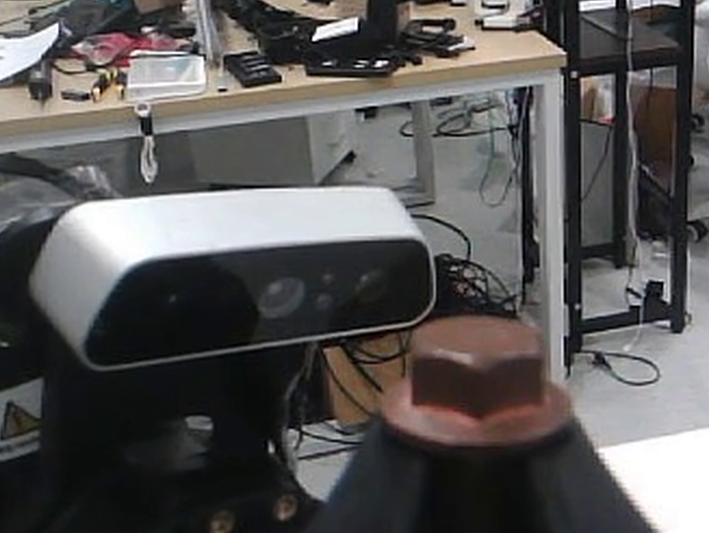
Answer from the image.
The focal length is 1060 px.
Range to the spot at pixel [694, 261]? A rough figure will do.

2.5 m.

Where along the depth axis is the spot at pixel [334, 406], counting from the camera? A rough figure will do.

2.0 m.

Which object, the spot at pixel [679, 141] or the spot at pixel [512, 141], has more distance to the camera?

The spot at pixel [512, 141].

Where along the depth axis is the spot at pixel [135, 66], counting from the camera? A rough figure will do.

1.9 m.

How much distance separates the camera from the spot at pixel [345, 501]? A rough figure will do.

0.1 m.

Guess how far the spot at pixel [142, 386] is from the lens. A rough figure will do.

0.2 m.

